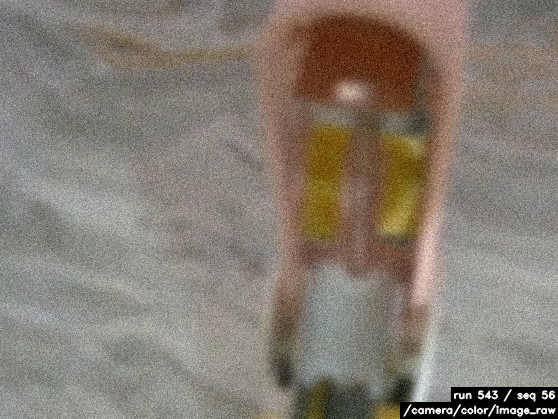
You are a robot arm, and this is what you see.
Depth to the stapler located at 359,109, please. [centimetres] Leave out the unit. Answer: 7.2
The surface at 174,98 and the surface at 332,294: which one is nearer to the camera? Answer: surface at 332,294
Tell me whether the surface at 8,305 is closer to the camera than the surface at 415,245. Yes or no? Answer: no
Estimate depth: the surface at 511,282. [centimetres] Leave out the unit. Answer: 12.8
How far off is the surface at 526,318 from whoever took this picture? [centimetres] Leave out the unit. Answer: 12.7
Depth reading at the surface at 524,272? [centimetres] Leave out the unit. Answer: 12.8
